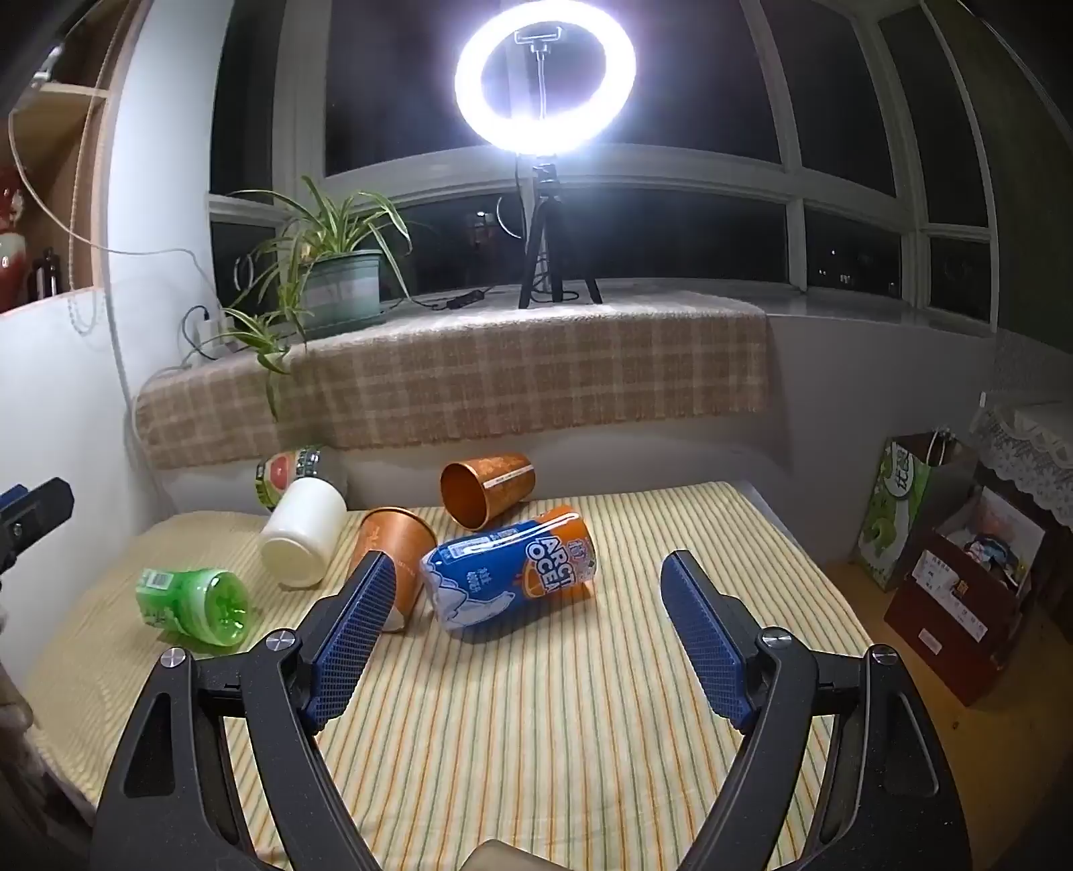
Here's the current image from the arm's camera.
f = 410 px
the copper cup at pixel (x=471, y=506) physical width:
6 cm
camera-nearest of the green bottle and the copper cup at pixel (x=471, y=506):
the green bottle
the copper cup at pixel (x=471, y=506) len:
10 cm
